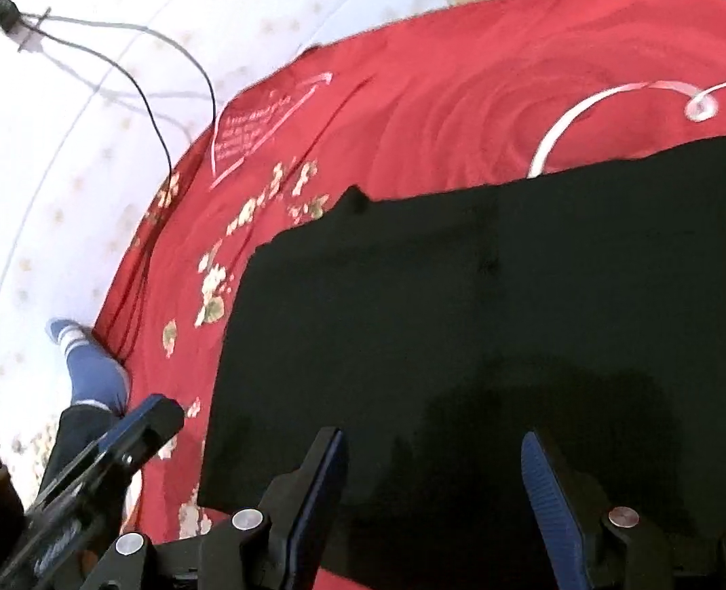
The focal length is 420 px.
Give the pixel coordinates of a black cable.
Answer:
[139, 89]

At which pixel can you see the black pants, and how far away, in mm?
(604, 318), 138 mm

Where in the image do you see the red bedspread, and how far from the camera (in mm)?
[469, 67], 280 mm

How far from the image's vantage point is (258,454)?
0.23 metres

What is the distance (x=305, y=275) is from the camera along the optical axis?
0.889ft

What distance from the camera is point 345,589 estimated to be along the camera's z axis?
0.18 metres

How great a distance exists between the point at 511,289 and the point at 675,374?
0.08 meters

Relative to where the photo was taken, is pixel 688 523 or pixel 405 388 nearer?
pixel 688 523

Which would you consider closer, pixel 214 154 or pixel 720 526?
pixel 720 526

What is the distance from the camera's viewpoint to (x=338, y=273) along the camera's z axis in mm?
252

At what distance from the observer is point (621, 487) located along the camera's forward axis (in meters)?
0.11

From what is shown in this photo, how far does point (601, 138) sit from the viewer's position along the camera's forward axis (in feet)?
0.57

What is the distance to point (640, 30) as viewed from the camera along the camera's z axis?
19.4 centimetres

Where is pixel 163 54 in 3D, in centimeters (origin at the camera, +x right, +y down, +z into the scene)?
(-33.5, -38.8, 53.8)

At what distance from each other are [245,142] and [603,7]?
1.501 ft

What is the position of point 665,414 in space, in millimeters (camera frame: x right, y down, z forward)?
(100, 39, 108)

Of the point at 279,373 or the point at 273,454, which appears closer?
the point at 273,454

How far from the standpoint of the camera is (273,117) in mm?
518

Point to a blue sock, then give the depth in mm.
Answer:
[89,365], 508 mm

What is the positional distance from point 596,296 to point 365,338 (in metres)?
0.12

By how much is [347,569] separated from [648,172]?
231 mm
